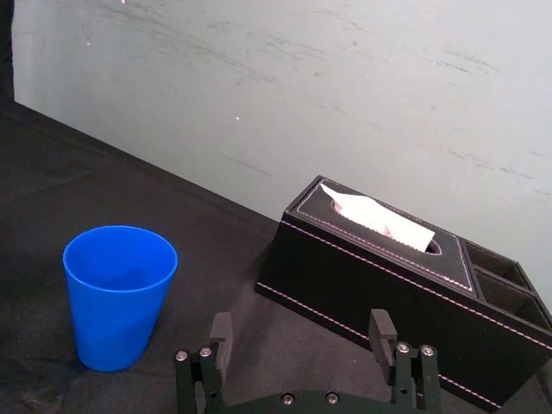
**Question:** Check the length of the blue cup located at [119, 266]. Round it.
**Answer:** Around 9 cm long.

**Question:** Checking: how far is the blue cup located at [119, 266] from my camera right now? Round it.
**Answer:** The depth is 24 cm.

